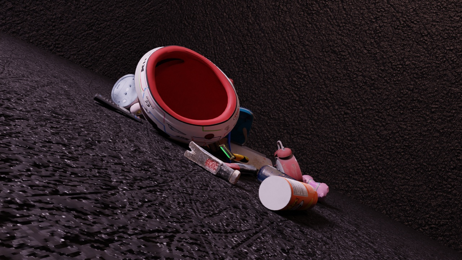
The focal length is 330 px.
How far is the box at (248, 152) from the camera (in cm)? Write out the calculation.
Edges: (230, 147), (271, 165)
True size parallel to the image plane ≈ 15.5 cm
Size in pixels = √((271 − 230)² + (165 − 147)²) = 45 px
Distance = focal length × true size ÷ size in pixels = 330 × 15.5 ÷ 45 = 113.7 cm
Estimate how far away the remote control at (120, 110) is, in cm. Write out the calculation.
Edges: (94, 95), (142, 122)
True size parallel to the image plane ≈ 15.4 cm
Size in pixels = √((142 − 94)² + (122 − 95)²) = 55 px
Distance = focal length × true size ÷ size in pixels = 330 × 15.4 ÷ 55 = 92.4 cm
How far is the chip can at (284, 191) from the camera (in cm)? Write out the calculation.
Edges: (258, 193), (317, 194)
True size parallel to the image plane ≈ 12.2 cm
Size in pixels = √((317 − 258)² + (194 − 193)²) = 59 px
Distance = focal length × true size ÷ size in pixels = 330 × 12.2 ÷ 59 = 68.2 cm
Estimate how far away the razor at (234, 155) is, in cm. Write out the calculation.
Edges: (219, 145), (248, 162)
True size parallel to the image plane ≈ 8.2 cm
Size in pixels = √((248 − 219)² + (162 − 145)²) = 34 px
Distance = focal length × true size ÷ size in pixels = 330 × 8.2 ÷ 34 = 79.6 cm
